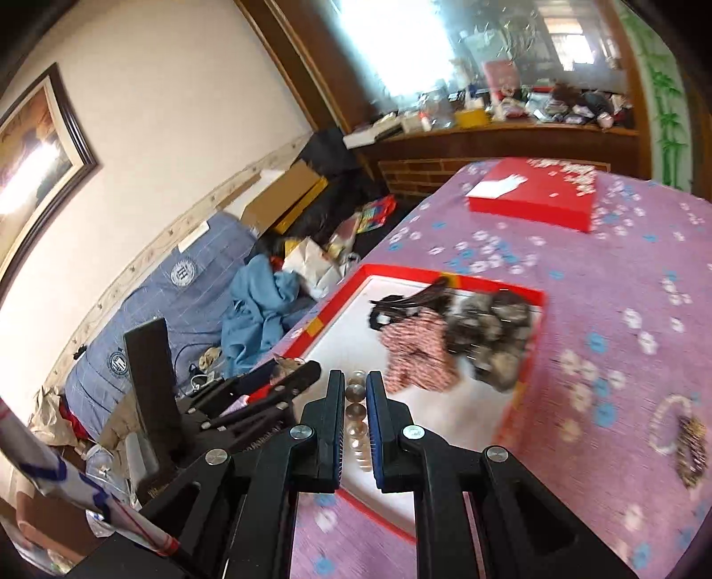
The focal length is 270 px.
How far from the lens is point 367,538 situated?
0.553 ft

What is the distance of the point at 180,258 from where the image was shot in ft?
3.648

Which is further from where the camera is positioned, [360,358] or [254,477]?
[360,358]

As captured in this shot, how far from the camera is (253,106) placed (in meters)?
1.229

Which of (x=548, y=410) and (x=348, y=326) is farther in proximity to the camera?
(x=348, y=326)

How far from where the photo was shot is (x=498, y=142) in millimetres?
630

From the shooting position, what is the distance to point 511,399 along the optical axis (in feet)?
0.670

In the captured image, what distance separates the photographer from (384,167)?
1135 mm

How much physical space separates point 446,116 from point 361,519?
101.7cm

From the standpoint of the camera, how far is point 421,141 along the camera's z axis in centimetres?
85.2

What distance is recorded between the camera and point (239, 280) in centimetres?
109.4

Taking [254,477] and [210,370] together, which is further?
[210,370]

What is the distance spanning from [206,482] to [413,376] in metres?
0.216

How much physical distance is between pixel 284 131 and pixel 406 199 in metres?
0.920

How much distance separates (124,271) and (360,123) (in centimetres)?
144.6

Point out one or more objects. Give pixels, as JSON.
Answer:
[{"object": "dark bracelet", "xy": [681, 441]}, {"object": "pearl necklace", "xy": [356, 414]}]

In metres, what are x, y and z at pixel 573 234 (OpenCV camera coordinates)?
(0.338, -0.111, 0.301)

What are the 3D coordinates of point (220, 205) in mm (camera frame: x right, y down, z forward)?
(-681, -535, 1240)
